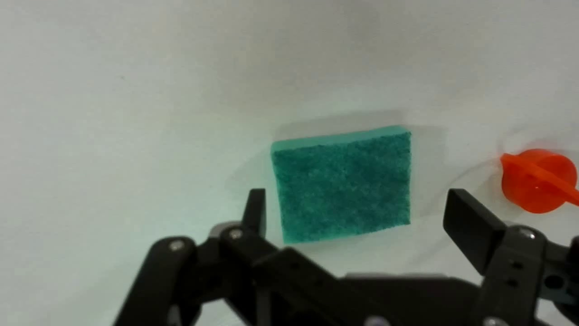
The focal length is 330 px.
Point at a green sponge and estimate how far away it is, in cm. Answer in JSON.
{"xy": [344, 186], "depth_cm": 19.5}
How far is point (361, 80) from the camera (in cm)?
19.9
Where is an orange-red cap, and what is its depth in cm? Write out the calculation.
Position in the image: (538, 180)
Opposite edges: (536, 149), (542, 213)
Apparent size = sqrt((542 - 536)^2 + (213 - 149)^2) = 64 px
Real size ≈ 4.3 cm
Depth = focal length * real size / apparent size = 330 * 4.3 / 64 = 22.2 cm
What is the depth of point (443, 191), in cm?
22.8
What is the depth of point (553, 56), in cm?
20.5
